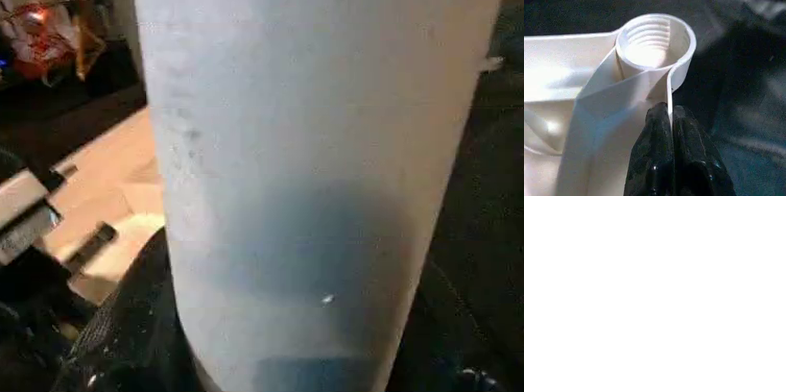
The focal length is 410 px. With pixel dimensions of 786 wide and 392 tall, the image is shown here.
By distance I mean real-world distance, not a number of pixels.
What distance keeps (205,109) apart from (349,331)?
3.9 centimetres

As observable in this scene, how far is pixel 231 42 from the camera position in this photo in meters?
0.044

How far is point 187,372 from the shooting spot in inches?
2.90

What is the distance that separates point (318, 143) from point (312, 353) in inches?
1.33

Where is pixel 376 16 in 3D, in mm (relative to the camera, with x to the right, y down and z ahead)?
(11, -18, 42)

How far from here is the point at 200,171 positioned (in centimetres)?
5.3

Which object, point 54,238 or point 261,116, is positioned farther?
point 54,238

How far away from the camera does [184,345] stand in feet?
0.236

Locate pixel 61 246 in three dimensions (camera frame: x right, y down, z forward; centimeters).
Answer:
(-17.6, 4.5, 35.5)

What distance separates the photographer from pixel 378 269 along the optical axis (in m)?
0.058

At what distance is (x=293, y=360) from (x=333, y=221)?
0.025 metres

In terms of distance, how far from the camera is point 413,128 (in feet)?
0.161

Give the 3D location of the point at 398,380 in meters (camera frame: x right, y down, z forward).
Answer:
(0.025, 0.035, 0.077)

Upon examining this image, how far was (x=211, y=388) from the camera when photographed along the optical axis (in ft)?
0.234

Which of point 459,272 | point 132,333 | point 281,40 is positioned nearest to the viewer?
point 281,40

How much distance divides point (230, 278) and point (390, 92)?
0.105ft

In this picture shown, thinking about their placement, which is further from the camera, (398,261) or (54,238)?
(54,238)

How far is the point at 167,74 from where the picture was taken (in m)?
0.050

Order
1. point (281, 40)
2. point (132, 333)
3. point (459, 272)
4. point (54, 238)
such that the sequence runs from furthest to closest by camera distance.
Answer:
point (54, 238)
point (459, 272)
point (132, 333)
point (281, 40)

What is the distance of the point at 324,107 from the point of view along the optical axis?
45 millimetres

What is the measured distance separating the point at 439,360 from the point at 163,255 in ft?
0.168
